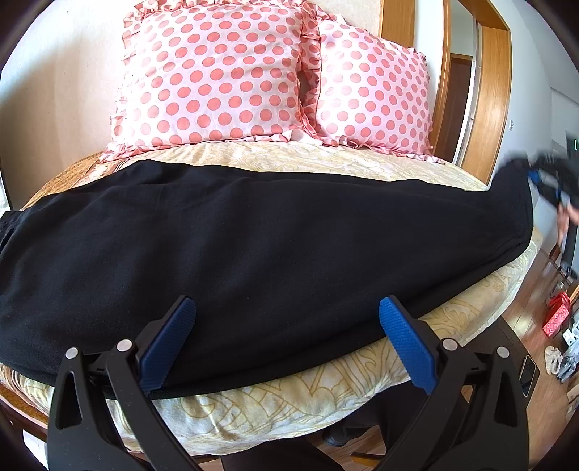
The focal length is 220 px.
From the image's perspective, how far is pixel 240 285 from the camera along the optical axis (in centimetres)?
11.3

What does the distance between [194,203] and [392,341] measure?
169 millimetres

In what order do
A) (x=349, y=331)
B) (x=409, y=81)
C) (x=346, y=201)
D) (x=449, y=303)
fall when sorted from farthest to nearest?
(x=409, y=81)
(x=346, y=201)
(x=449, y=303)
(x=349, y=331)

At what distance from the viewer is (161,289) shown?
105 mm

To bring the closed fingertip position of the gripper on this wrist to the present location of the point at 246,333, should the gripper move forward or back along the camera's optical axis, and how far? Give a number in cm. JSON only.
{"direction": "back", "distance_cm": 3.8}

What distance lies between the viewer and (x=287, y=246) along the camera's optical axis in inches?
5.42

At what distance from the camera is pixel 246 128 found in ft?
1.350

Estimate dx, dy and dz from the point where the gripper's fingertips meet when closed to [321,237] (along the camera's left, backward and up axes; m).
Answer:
(-0.022, -0.016, 0.035)

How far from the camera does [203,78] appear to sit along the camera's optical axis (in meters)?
0.342

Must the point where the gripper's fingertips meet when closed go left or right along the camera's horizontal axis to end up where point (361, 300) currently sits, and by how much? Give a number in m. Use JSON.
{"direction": "right", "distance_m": 0.039}

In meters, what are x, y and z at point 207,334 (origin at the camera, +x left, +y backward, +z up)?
(0.036, -0.090, -0.044)

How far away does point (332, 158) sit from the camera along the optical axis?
0.379 m

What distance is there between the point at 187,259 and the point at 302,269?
68 millimetres

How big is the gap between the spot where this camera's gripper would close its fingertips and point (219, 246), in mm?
51

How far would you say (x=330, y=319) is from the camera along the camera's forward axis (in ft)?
0.333

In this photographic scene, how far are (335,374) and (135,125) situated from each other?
0.514 metres

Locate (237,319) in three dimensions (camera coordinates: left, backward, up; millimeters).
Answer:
(24, -98, -38)

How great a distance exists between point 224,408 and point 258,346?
3.3 cm

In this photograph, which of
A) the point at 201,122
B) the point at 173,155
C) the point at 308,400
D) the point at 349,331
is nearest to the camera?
the point at 308,400

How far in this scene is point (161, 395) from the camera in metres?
0.066

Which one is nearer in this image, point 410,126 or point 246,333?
point 246,333

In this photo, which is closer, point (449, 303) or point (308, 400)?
point (308, 400)

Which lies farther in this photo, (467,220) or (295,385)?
(467,220)

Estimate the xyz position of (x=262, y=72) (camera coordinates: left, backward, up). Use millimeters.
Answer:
(54, -378, 349)

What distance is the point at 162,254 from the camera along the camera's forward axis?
0.409 ft

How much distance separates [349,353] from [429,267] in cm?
8.3

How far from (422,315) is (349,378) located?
6.4cm
